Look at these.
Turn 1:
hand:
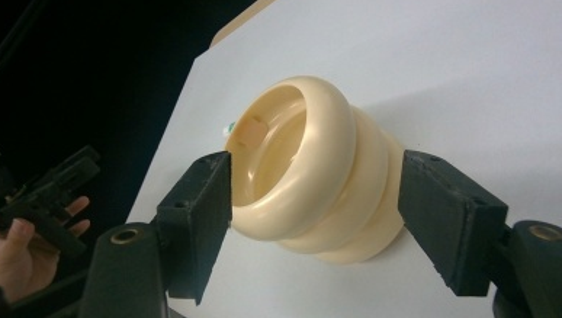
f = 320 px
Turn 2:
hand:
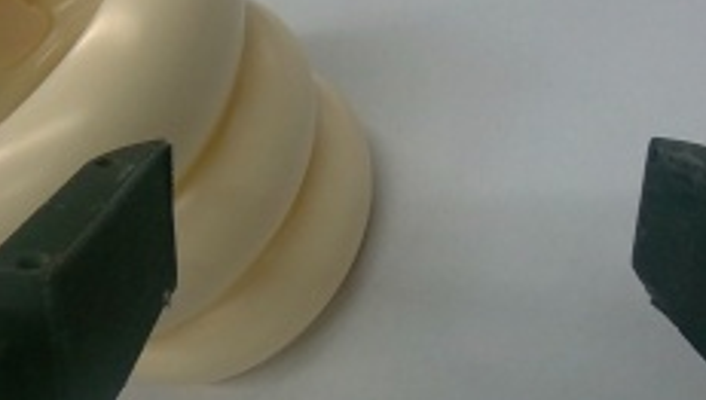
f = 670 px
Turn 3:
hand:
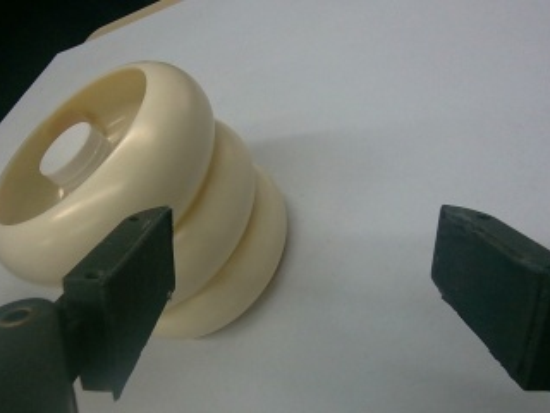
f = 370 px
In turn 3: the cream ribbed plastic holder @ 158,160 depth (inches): 4.8
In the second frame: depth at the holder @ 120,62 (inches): 4.7
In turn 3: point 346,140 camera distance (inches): 8.4
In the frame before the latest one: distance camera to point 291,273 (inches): 6.5
